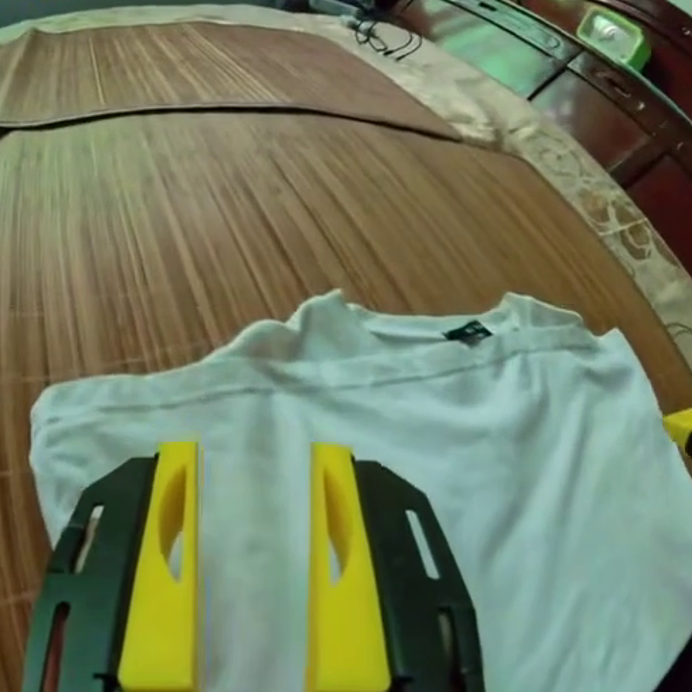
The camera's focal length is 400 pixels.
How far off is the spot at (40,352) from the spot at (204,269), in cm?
Around 15.5 cm

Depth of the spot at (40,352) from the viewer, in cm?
Around 23.3 cm

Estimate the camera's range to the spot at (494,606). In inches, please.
Around 9.2 in

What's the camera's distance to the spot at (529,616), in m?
Around 0.242 m

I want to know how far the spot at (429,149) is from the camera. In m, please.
Around 0.697 m

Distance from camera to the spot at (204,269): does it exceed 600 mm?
No

